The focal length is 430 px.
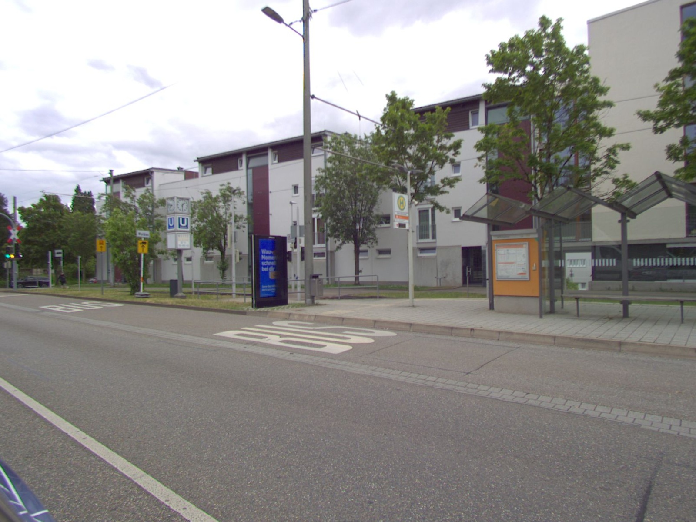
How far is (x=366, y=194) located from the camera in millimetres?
30418

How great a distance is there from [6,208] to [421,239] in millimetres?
60140

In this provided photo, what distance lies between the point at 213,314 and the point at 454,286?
16.3 metres

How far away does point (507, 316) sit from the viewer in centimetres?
1033

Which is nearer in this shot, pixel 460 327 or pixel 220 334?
pixel 460 327

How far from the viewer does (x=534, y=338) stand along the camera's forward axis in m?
7.85

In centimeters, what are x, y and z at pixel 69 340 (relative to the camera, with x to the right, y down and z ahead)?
(-637, 177, 993)

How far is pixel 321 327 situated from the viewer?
35.1 feet

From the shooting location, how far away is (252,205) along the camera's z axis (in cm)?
3586

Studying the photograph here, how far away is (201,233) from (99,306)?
14330 millimetres

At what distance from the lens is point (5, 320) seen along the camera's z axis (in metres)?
14.9

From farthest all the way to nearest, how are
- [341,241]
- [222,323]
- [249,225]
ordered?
[249,225]
[341,241]
[222,323]

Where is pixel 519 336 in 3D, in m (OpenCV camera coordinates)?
(3.18, 1.36, 8.07)

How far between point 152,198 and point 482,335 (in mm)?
39113

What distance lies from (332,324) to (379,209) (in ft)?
64.4

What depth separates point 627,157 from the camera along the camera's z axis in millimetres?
21364

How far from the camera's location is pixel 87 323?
14.0 meters

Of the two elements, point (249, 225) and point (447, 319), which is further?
point (249, 225)

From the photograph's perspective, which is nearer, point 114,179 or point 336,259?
point 336,259

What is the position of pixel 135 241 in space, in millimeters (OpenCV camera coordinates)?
(-10432, -941, 21296)

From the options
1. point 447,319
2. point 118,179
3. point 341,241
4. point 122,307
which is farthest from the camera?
point 118,179

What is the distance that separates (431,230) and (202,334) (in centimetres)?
1925

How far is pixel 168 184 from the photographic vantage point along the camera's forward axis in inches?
1709
